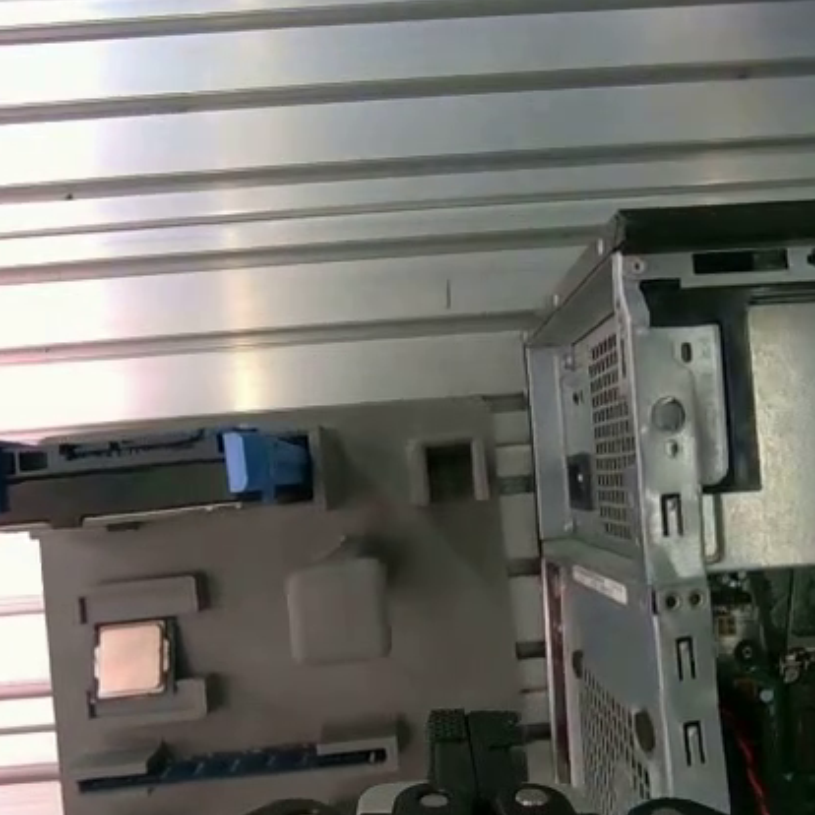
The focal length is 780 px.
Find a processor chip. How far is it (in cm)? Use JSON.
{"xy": [132, 660], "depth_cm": 35.5}
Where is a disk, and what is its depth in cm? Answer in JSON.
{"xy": [91, 481], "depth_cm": 22.1}
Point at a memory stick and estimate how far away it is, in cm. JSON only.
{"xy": [237, 760], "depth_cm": 35.2}
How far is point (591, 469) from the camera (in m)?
0.321
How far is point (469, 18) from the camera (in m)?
0.388
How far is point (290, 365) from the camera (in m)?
0.379
